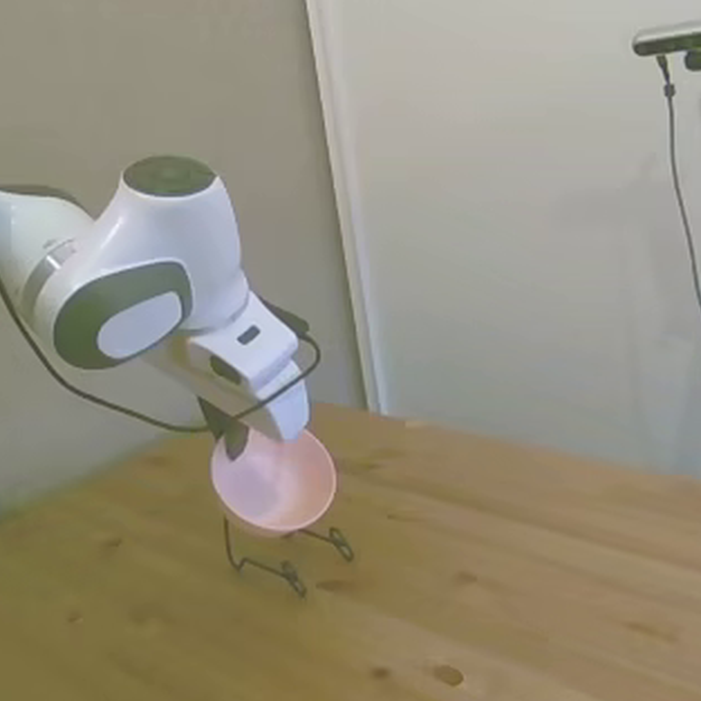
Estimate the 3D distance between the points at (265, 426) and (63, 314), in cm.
22.5
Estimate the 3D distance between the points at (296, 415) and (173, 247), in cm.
20.1
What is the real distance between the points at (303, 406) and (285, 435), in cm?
3.0
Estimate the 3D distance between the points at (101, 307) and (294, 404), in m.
0.206
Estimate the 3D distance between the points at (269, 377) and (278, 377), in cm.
1.3
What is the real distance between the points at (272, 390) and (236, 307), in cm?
7.7
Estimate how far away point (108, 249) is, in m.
0.645
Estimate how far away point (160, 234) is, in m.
0.658
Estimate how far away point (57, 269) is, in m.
0.642
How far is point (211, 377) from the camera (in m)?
0.802
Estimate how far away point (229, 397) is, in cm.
80.1
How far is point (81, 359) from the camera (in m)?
0.652
